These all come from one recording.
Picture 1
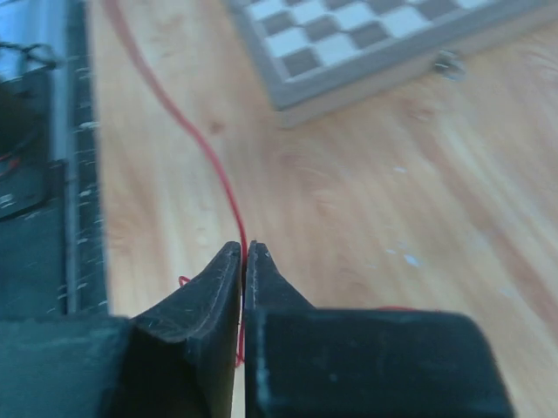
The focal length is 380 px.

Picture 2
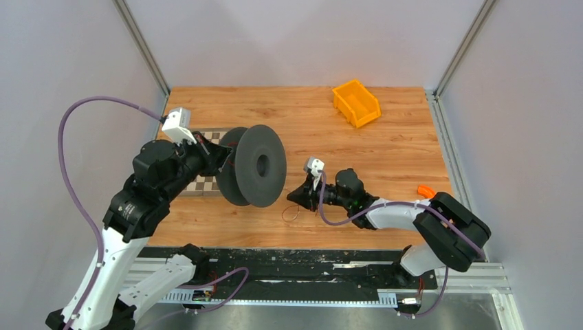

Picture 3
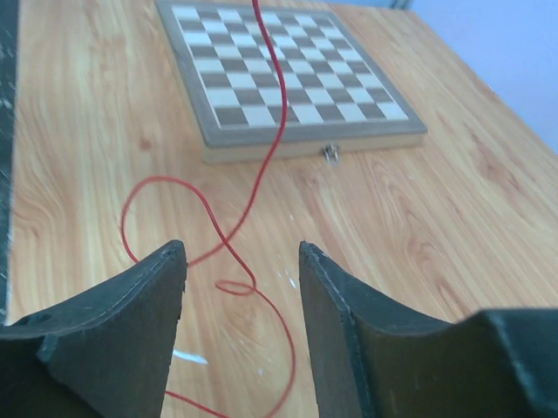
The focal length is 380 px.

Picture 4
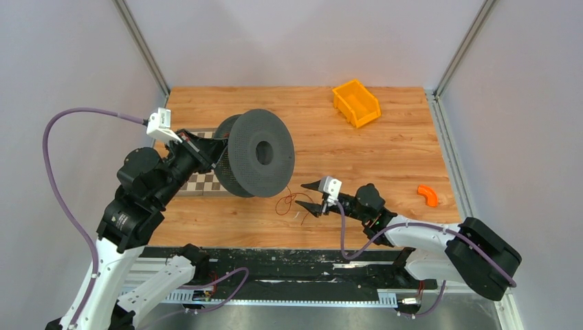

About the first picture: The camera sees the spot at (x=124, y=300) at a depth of 271 millimeters.
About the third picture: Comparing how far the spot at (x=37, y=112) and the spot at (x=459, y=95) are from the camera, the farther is the spot at (x=459, y=95).
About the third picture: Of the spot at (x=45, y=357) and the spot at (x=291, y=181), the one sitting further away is the spot at (x=291, y=181).
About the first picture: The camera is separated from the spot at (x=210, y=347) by 79 millimeters.
